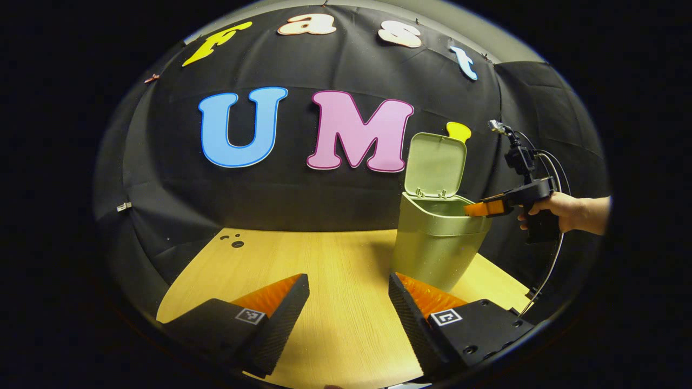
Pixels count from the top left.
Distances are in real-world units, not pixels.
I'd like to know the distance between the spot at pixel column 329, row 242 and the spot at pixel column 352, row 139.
about 44.0 cm
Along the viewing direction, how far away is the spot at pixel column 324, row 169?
about 55.9 cm
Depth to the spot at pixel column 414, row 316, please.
about 7.4 cm
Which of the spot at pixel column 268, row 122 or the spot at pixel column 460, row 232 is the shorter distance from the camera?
the spot at pixel column 460, row 232
